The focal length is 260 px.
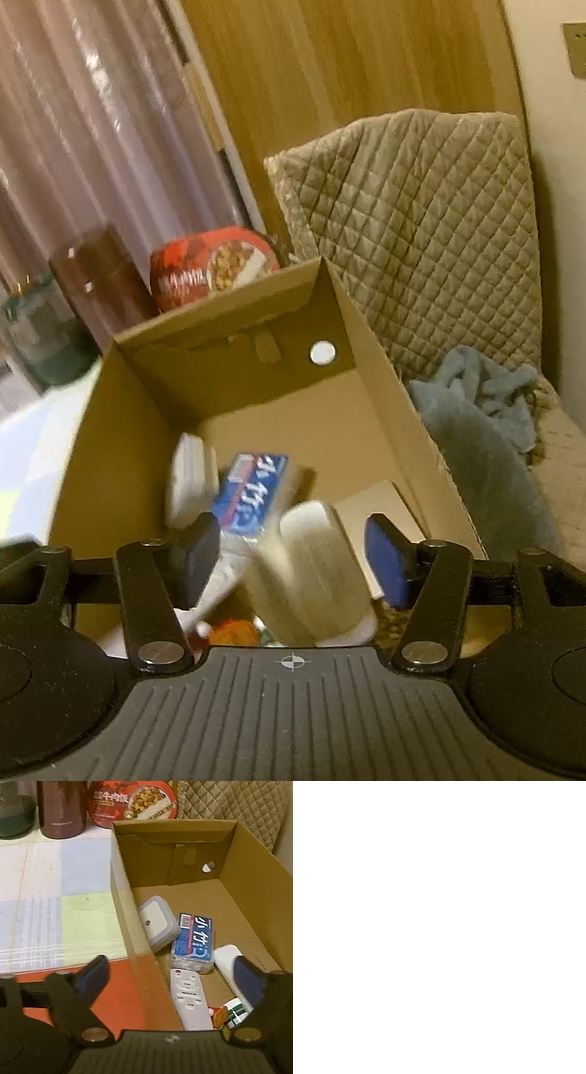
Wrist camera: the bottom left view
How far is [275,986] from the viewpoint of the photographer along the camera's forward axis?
8.7 cm

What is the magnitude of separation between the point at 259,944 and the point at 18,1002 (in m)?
0.382

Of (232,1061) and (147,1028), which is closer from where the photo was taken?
(232,1061)

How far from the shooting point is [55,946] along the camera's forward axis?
35.5 cm

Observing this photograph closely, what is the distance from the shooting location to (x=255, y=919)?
400 millimetres

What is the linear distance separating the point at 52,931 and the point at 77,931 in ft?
0.130

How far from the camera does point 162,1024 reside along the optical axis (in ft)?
0.720

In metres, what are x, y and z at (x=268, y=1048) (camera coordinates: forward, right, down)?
(0.057, 0.030, 0.032)

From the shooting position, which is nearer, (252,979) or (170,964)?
(252,979)

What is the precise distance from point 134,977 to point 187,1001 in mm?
77

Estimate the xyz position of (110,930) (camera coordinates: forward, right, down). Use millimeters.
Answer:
(386, -54, 5)

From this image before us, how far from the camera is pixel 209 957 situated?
32.8 centimetres

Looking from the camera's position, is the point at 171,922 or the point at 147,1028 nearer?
the point at 147,1028

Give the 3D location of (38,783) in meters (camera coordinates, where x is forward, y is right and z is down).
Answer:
(0.443, -0.230, -0.284)

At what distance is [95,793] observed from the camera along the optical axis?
52.4 centimetres

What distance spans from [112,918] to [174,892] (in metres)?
0.121

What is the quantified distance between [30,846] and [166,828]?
1.008 feet

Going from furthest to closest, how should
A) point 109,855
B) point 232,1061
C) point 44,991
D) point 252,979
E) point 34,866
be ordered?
point 109,855, point 34,866, point 252,979, point 44,991, point 232,1061

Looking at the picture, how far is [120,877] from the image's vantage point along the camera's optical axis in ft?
0.986

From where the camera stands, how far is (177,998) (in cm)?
29.1

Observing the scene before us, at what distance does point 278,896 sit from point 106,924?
0.256 meters

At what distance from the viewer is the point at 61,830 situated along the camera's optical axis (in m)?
0.509

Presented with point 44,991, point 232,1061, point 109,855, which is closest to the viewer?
point 232,1061
